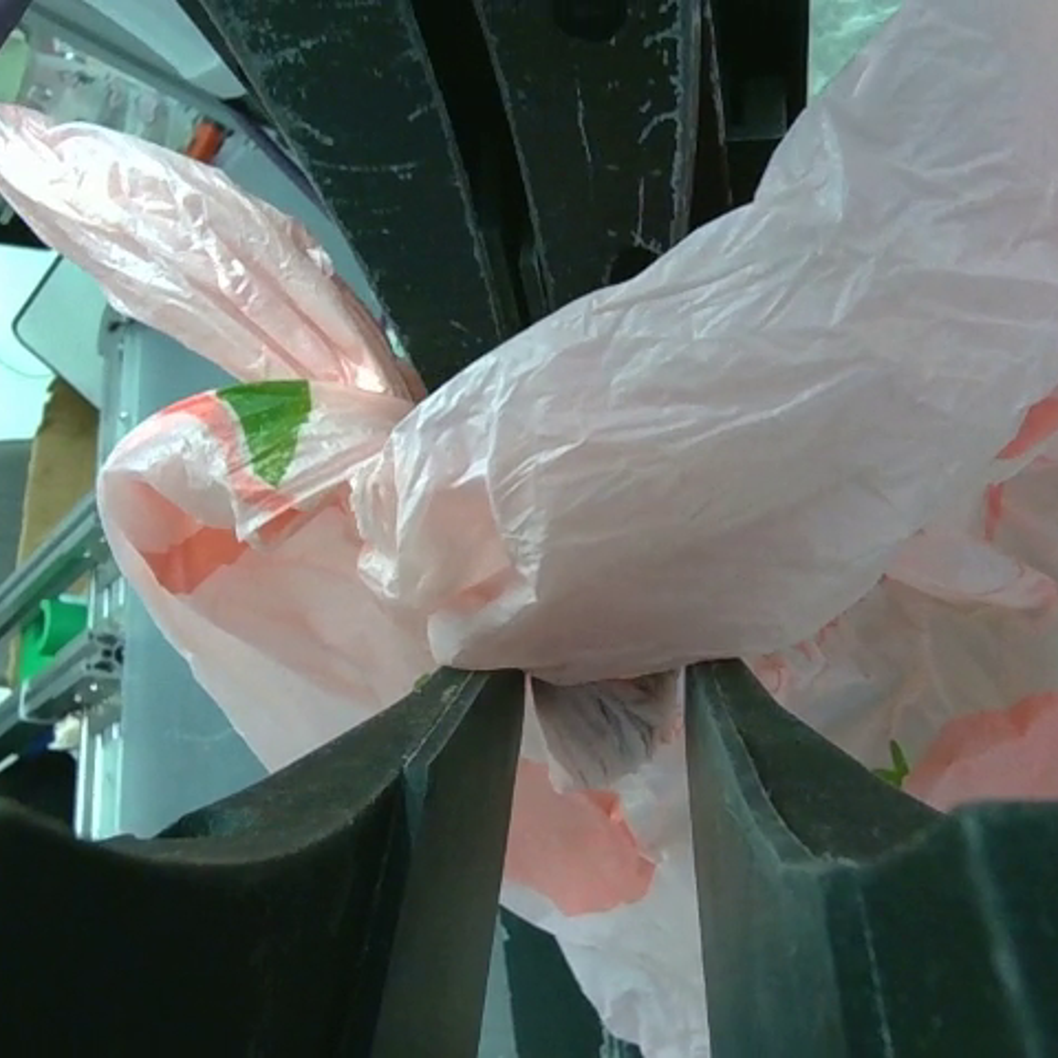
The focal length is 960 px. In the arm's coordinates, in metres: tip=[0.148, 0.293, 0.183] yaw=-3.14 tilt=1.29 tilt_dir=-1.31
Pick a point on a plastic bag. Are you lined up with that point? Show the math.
Plastic bag: at (986, 450)
Where the gripper would land if lowered vertically: (599, 644)
Error right in the image ~ 0.066 m
Error up in the image ~ 0.013 m
Image right, in the arm's axes = (cos(yaw), sin(yaw)) = (cos(-3.14), sin(-3.14)) = (-1.000, -0.002)
Image up, in the arm's axes = (-sin(yaw), cos(yaw)) = (0.002, -1.000)
Move = error right * image right + error up * image up = 0.066 * (-1.000, -0.002) + 0.013 * (0.002, -1.000) = (-0.066, -0.013) m
Target = tip + move = (0.148, 0.293) + (-0.066, -0.013) = (0.082, 0.280) m
Distance to move = sqrt((-0.066)**2 + (-0.013)**2) = 0.067 m
Lined up (within 0.02 m)? 0.067 >= 0.02, so no
